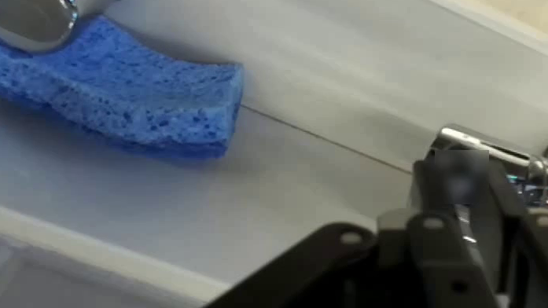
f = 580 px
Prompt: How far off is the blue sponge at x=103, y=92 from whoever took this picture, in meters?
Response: 0.230 m

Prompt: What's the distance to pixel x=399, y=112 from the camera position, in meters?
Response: 0.274 m

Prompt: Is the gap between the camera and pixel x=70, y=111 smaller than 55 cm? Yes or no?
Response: Yes

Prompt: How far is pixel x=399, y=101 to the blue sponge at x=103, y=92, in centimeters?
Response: 13.1 cm

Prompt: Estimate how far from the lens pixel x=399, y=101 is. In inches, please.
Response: 10.7 in

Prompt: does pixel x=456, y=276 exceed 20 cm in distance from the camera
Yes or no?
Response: No

